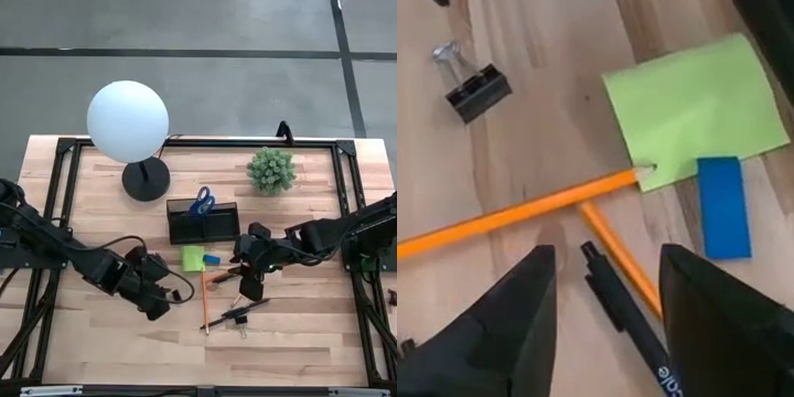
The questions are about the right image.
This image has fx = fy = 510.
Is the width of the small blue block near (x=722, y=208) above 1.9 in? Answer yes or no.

no

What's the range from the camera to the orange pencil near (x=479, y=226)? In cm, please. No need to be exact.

It's about 25 cm away.

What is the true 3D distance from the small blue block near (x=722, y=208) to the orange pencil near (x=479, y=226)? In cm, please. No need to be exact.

Looks like 12 cm.

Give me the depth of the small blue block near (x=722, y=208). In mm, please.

Somewhere near 234 mm.

